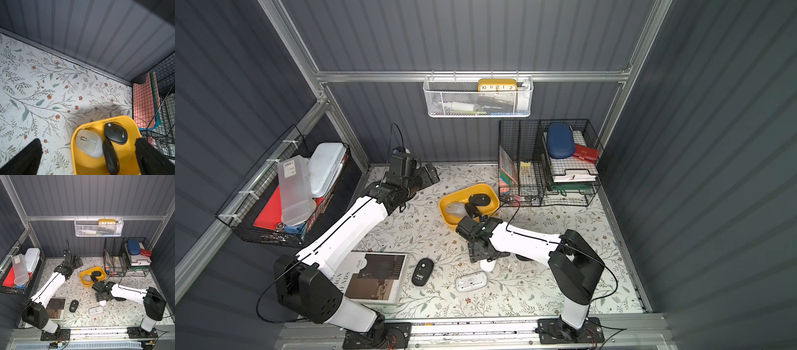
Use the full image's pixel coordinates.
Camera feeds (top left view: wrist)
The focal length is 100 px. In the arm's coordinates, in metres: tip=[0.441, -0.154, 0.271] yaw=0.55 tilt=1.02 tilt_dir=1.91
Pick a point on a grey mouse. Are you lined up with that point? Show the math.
Grey mouse: pixel (87, 142)
Going straight down, the gripper lands at: (60, 145)
Error right in the image ≈ 0.075 m
Error up in the image ≈ 0.007 m
Image right, in the arm's axes = (cos(yaw), sin(yaw)) = (cos(0.55), sin(0.55)) = (0.853, 0.523)
Image up, in the arm's axes = (-sin(yaw), cos(yaw)) = (-0.523, 0.853)
Move = error right × image right + error up × image up = 0.075 × (0.853, 0.523) + 0.007 × (-0.523, 0.853) = (0.060, 0.045) m
Goal = tip + move = (0.441, -0.154) + (0.060, 0.045) = (0.501, -0.109) m
Distance to move = √(0.060² + 0.045²) = 0.075 m
Lined up (within 0.02 m)? 0.075 ≥ 0.02, so no
